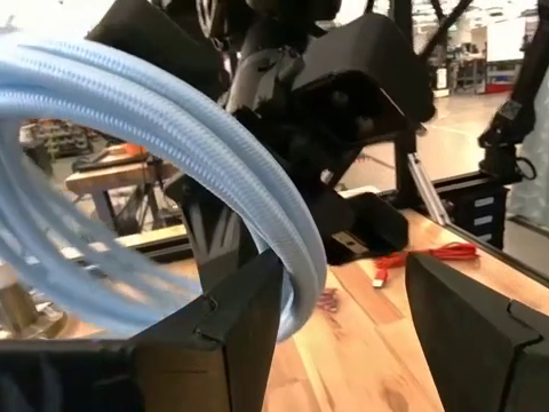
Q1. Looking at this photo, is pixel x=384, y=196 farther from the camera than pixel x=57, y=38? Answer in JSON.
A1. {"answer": true}

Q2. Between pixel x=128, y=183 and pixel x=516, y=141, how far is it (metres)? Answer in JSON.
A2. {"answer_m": 1.457}

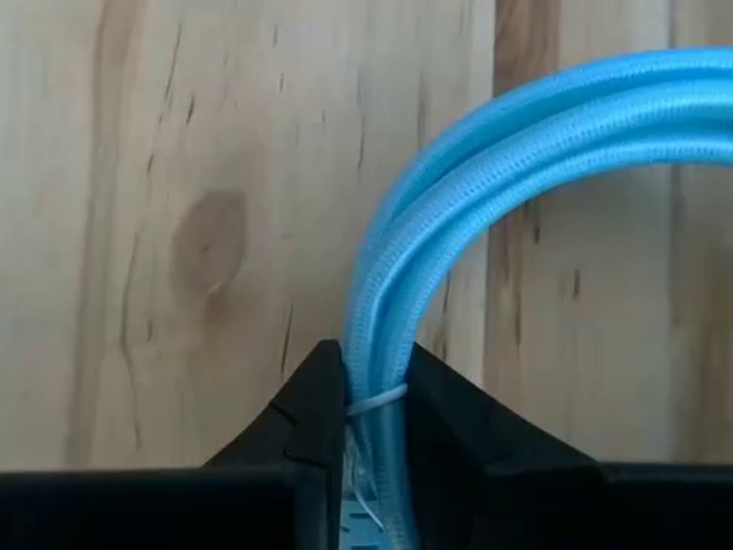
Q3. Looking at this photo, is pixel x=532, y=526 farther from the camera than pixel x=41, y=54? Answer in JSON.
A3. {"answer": false}

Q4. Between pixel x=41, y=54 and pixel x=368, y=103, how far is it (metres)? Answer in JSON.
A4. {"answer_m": 0.081}

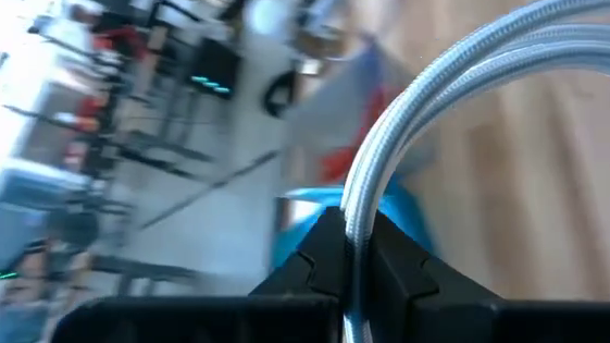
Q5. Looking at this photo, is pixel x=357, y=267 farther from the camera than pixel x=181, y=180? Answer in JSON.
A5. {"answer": false}

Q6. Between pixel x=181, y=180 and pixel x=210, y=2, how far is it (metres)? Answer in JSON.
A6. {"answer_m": 2.127}

